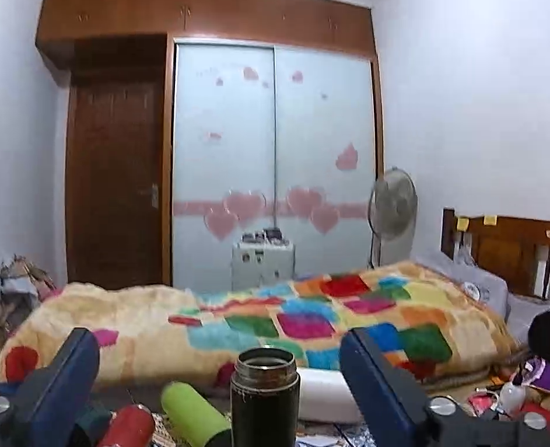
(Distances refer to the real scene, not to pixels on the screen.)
[request] How far is it from point (500, 415) over to point (433, 178)?
[reply] 1.62 m
[request] am i right that point (500, 415) is further from camera than point (273, 264)
(Y/N)
[reply] N
[request] Estimate the distance from the camera to point (137, 206).
[reply] 2.80 m
[request] What distance is point (190, 45) from the camera at?
[reply] 2.25 m
[request] Please verify whether the lens is less than 1 m from point (433, 178). (Y/N)
[reply] N
